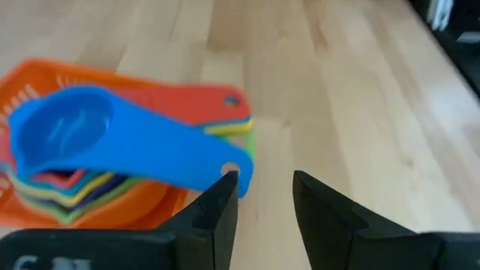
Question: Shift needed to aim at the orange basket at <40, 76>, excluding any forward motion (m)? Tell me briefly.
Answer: You'd go 0.169 m left and 0.036 m up.

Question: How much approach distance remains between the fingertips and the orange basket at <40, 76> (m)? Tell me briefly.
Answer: Close to 0.096 m.

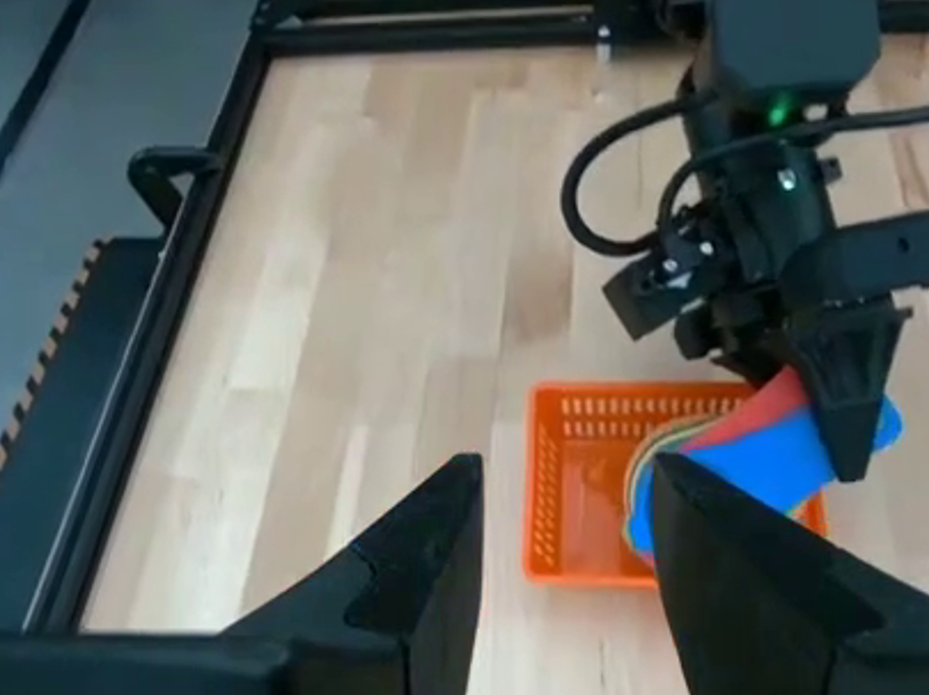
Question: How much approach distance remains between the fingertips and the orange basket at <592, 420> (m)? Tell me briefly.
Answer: Close to 0.304 m.

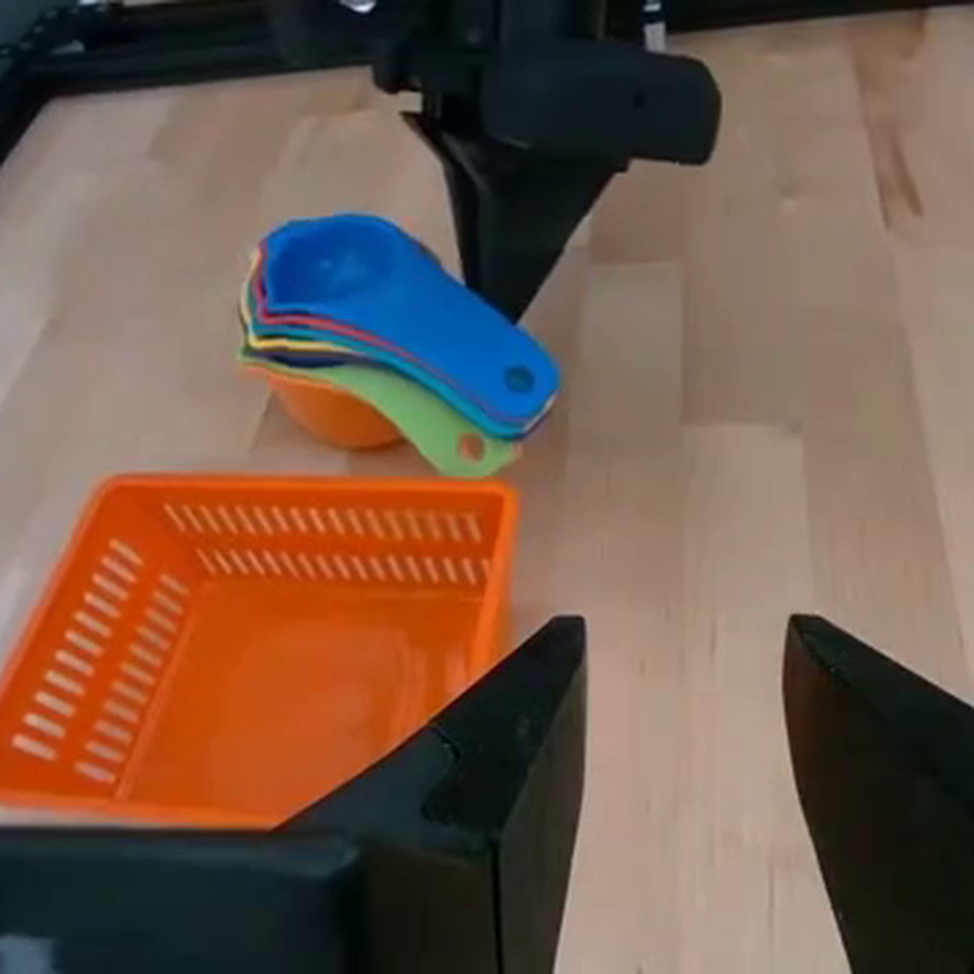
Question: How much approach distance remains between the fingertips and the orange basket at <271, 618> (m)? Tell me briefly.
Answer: Close to 0.198 m.

